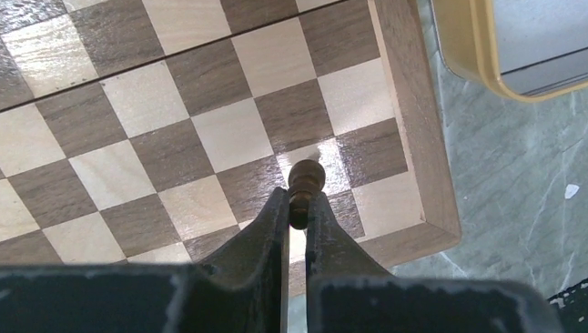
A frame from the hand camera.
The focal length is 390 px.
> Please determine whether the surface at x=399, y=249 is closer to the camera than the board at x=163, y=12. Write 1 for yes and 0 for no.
0
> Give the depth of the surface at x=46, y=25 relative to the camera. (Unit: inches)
6.6 inches.
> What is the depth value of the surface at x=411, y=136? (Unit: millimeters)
192 millimeters.
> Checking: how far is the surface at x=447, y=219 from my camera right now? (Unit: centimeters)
21.1 centimeters.
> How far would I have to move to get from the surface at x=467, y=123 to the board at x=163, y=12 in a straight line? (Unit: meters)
0.167 meters.
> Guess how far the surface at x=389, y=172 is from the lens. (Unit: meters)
0.199 meters.
